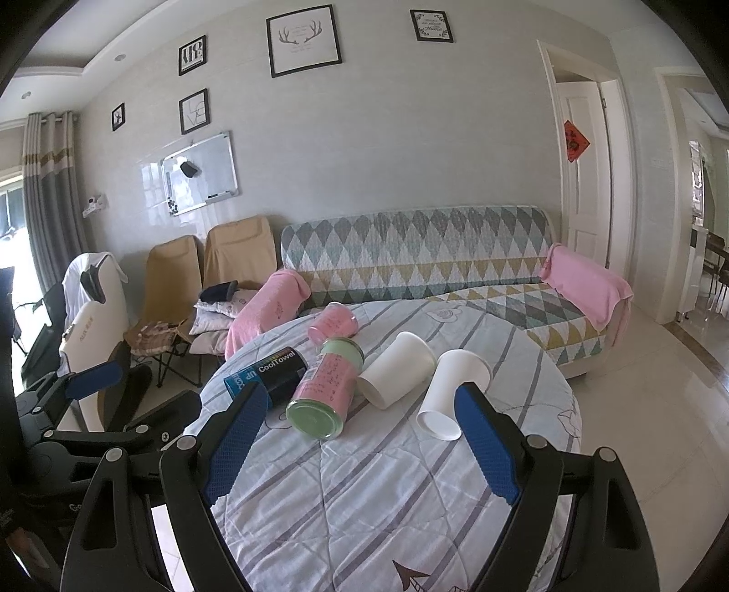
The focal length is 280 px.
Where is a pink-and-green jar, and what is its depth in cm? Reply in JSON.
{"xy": [326, 387], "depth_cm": 29.8}
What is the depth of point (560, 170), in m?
1.330
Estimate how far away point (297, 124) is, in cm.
132.4
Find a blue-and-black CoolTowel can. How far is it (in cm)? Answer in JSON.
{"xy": [274, 374], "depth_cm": 34.6}
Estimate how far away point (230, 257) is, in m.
1.571
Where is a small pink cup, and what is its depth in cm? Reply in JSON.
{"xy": [333, 324], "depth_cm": 46.3}
